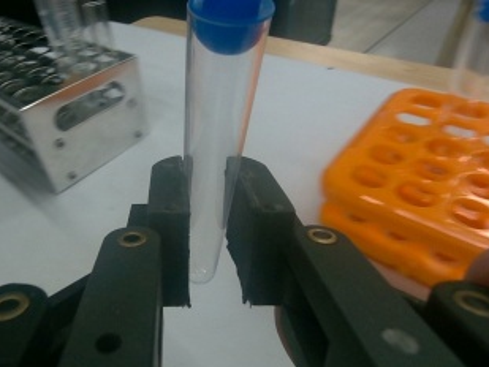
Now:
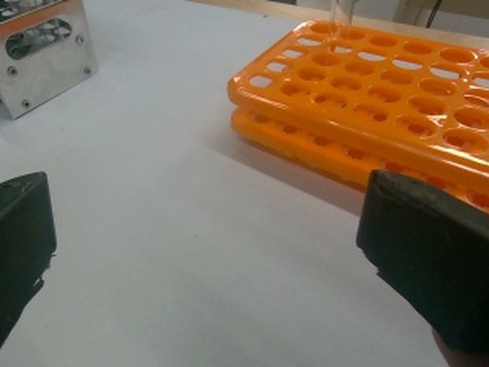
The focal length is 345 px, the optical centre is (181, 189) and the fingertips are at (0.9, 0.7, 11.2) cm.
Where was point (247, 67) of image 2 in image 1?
[342, 154]
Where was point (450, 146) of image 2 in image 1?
out of view
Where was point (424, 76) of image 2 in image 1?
out of view
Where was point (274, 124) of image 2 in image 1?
[377, 226]
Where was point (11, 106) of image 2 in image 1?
[56, 181]
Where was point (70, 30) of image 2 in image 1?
[122, 93]
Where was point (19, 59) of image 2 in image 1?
[67, 130]
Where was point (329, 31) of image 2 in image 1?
[439, 105]
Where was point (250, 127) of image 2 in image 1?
[345, 227]
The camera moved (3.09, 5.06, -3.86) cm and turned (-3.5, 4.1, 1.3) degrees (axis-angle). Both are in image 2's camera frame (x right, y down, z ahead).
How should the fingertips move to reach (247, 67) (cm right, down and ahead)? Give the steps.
In image 1: (342, 154)
Lens distortion: small
Corrected for the turn = (342, 154) rotated by (3.5, -4.1, -1.3) degrees = (313, 131)
Shift in x = 313 - 247 = 66 px
Pixels from centre = 313 - 181 = 132 px
Depth = (focal length × move right - pixels from centre × move ahead) / shift = (345 × 3.09 - 132 × (-3.86)) / 66 = (1066.05 - (-509.52)) / 66 = 1575.57 / 66 = 23.9 cm
Right of the camera = (x - centre x) × depth / focal length = (247 - 181) × 23.9 / 345 = 4.6 cm
Down from the camera = (y - centre y) × depth / focal length = (67 - 189) × 23.9 / 345 = -8.5 cm
Offset = (right, down, depth) - fingertips = (4.6, -8.5, 23.9) - (0.9, 0.7, 11.2) = (3.7, -9.2, 12.7) cm
Between the fingers? no
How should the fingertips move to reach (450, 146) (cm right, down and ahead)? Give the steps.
In image 1: out of view, so can't triangulate
Estimated depth ≈ 16.8 cm
Right of the camera = (x - centre x) × depth / focal length = (450 - 181) × 16.8 / 345 = 13.1 cm
Down from the camera = (y - centre y) × depth / focal length = (146 - 189) × 16.8 / 345 = -2.1 cm
Offset = (right, down, depth) - fingertips = (13.1, -2.1, 16.8) - (0.9, 0.7, 11.2) = (12.2, -2.8, 5.6) cm
Between the fingers? no
